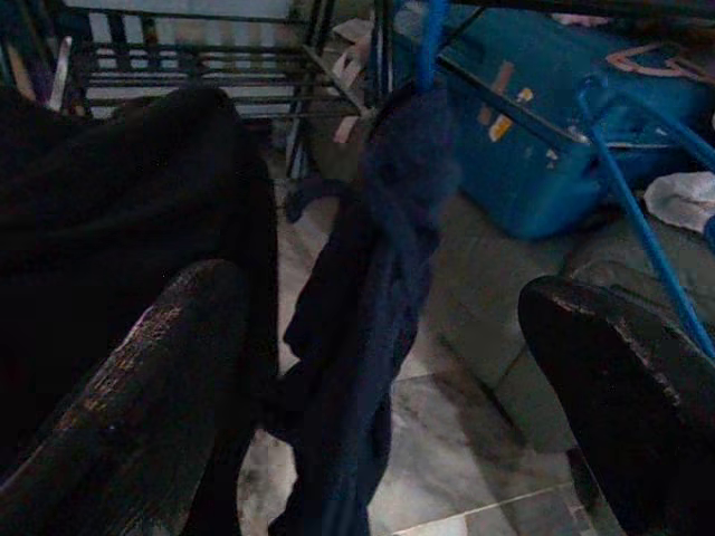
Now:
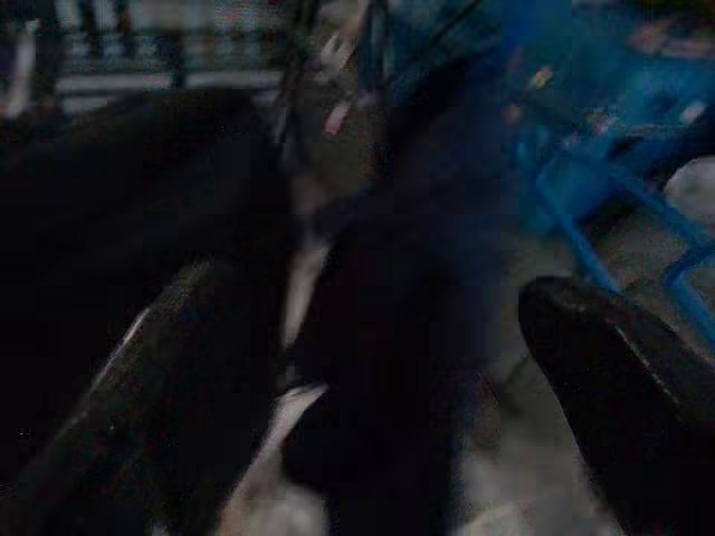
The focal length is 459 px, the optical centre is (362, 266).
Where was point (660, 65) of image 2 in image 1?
[636, 83]
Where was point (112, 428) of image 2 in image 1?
on the gripper
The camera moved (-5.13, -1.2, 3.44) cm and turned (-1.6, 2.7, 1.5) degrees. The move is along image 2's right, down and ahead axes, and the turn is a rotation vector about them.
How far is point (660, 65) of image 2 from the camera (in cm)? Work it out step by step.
Match in image 1: (636, 83)
Lens distortion: small
Without the rotation = (636, 83) rotated by (1.6, -2.7, -1.5) degrees = (605, 66)
Disparity in x = 605 - 660 = -55 px
Pixels from centre = 605 - 362 = 243 px
Depth = (focal length * move right - pixels from centre * move ahead) / disparity = (459 * (-5.13) - 243 * 3.44) / (-55) = (-2354.67 - 835.92) / (-55) = -3190.59 / (-55) = 58.0 cm
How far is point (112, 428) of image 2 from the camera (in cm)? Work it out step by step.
Match in image 1: it moves with the camera, so can't triangulate
Depth: about 5.7 cm
